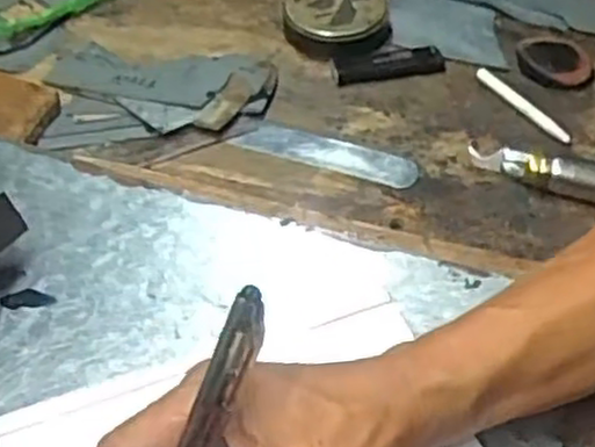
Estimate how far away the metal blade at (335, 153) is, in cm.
54.6
